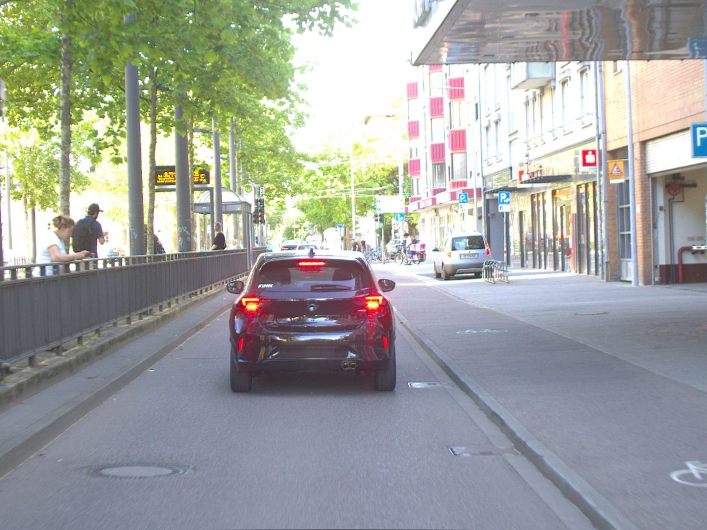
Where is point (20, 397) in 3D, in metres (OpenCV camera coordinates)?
(-2.74, 1.08, 12.43)

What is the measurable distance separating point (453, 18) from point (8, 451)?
1261 cm

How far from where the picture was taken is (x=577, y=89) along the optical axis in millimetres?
52545

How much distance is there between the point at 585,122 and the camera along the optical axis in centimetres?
5140

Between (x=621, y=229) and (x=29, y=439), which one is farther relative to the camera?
(x=621, y=229)

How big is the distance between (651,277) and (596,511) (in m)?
33.5

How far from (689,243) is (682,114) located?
4.94 m

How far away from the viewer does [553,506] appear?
362 inches

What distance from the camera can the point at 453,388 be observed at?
1648 centimetres

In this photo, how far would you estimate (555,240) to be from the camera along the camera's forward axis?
2322 inches

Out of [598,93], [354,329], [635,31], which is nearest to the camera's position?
[354,329]

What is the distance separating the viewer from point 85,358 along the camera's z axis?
16.2 meters

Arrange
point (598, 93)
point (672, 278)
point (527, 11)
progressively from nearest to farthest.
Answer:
point (527, 11) < point (672, 278) < point (598, 93)

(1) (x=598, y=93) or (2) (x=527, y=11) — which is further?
(1) (x=598, y=93)

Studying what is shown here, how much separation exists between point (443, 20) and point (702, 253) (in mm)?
20606

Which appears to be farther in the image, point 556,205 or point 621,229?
point 556,205

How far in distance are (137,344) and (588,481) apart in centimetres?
1080

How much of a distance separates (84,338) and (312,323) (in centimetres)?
330

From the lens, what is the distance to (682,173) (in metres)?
39.5

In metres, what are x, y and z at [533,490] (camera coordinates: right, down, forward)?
(1.16, 1.45, 9.79)

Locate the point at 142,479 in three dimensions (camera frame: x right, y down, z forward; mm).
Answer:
(-1449, 1463, 10364)

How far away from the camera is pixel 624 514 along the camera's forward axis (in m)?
8.50

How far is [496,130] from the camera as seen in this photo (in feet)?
243
